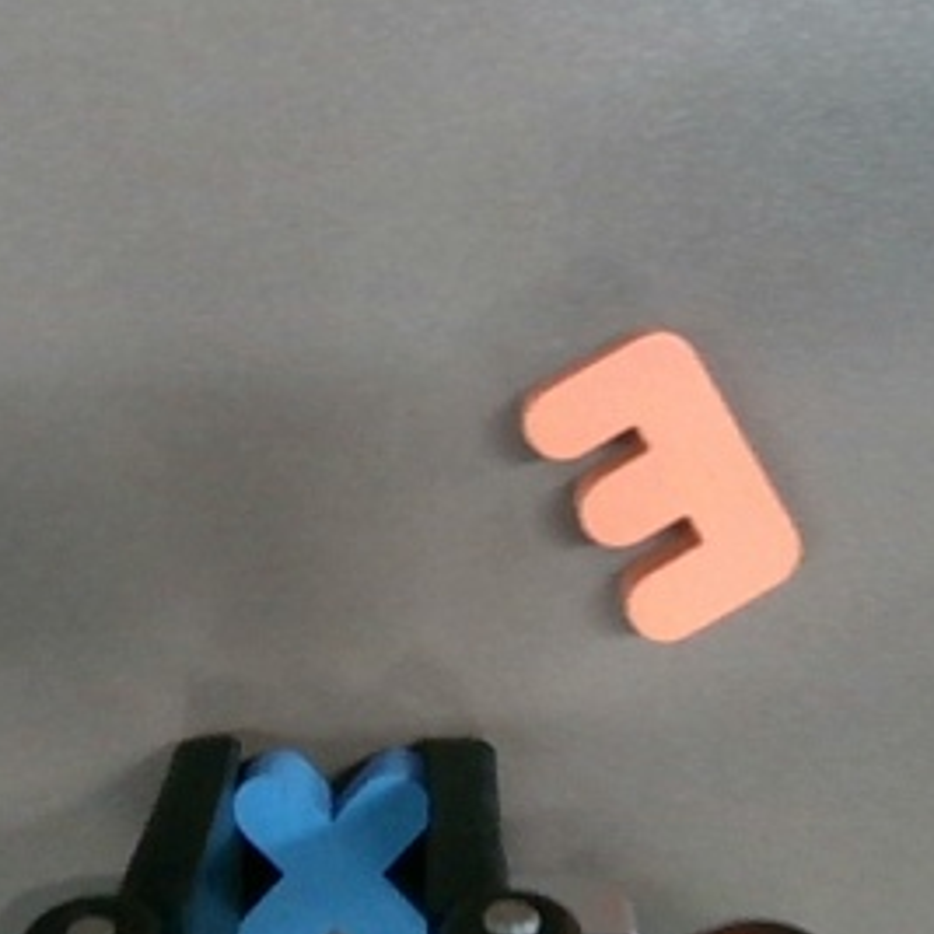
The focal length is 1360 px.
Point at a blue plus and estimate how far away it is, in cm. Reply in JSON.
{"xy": [330, 844], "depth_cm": 15.0}
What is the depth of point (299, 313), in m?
0.153
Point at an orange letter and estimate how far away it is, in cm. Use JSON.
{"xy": [687, 477], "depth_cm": 14.8}
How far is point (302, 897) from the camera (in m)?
0.151
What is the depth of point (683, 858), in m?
0.159
